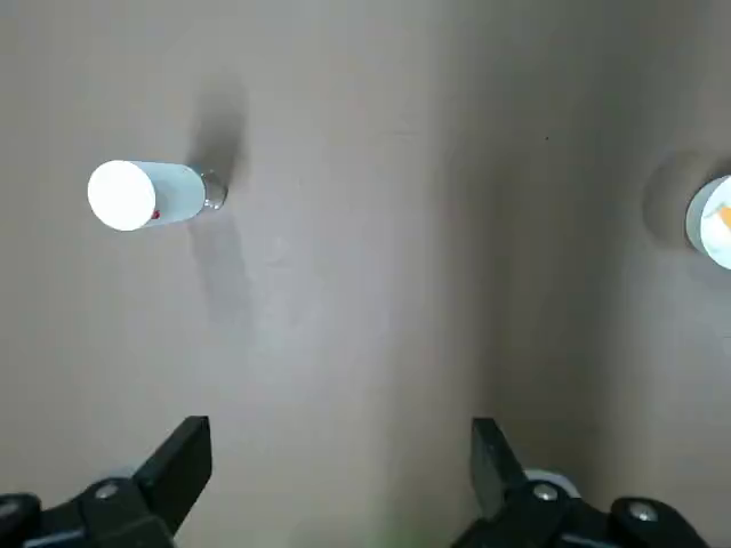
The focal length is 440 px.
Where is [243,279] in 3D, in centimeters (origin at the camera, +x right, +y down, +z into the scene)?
(-16.0, -0.2, 57.3)

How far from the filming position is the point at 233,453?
0.627 meters

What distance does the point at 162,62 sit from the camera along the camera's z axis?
0.519m

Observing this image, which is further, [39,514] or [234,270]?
[234,270]

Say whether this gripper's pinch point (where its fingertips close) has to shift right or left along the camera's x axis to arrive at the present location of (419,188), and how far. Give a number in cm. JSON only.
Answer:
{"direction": "right", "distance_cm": 7.2}

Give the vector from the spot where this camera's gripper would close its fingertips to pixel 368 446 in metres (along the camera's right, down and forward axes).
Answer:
(0.010, 0.183, 0.464)

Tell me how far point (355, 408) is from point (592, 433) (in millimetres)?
329

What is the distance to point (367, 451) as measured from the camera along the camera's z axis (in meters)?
0.621

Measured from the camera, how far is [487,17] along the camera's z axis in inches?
19.70

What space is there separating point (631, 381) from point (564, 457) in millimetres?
138

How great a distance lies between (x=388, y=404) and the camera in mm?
606

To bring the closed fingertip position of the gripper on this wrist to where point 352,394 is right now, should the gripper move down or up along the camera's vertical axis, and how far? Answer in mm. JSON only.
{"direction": "down", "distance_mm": 105}

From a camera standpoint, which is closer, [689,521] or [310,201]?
[310,201]

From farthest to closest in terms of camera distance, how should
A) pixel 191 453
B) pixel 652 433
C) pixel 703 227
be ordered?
pixel 652 433
pixel 703 227
pixel 191 453

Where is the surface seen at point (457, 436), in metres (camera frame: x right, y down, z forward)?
(0.125, 0.217, 0.613)

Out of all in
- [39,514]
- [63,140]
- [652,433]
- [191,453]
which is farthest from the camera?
[652,433]

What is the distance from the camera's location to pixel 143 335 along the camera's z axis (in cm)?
59.2

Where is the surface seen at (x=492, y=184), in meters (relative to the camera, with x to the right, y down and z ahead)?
(0.153, -0.117, 0.540)

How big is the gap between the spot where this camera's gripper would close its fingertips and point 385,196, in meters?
0.421

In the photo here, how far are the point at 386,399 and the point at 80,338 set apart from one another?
0.423 metres

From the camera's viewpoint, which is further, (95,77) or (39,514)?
(95,77)

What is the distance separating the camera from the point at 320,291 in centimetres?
57.5

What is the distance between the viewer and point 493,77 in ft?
1.686

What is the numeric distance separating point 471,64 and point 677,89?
24.3cm

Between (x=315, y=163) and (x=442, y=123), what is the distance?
0.159 meters

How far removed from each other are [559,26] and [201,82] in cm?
41.9

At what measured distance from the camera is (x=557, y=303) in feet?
1.870
